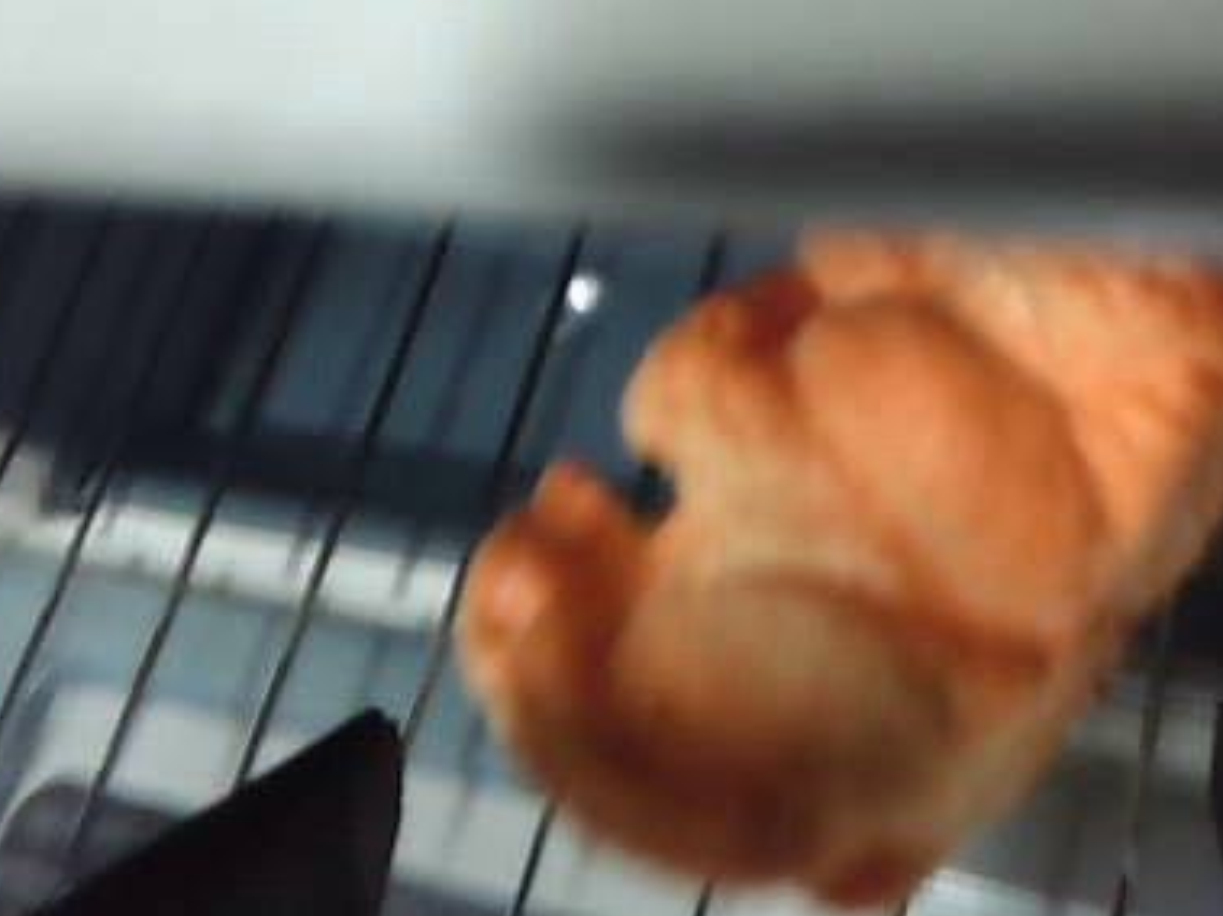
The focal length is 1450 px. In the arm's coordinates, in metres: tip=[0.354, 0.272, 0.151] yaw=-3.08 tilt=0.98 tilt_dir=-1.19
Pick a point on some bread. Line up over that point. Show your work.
Bread: pixel (876, 556)
Going straight down, the gripper lands at: (815, 754)
Gap right in the image: about 0.008 m
Gap up in the image: about 0.015 m
Image right, in the arm's axes = (cos(yaw), sin(yaw)) = (cos(-3.08), sin(-3.08)) = (-0.998, -0.062)
Image up, in the arm's axes = (-sin(yaw), cos(yaw)) = (0.062, -0.998)
Move = gap right * image right + gap up * image up = 0.008 * (-0.998, -0.062) + 0.015 * (0.062, -0.998) = (-0.007, -0.015) m
Target = tip + move = (0.354, 0.272) + (-0.007, -0.015) = (0.347, 0.257) m
Length of the move = sqrt((-0.007)^2 + (-0.015)^2) = 0.017 m
Lined up to begin with (within 0.02 m)? 0.017 < 0.02, so yes
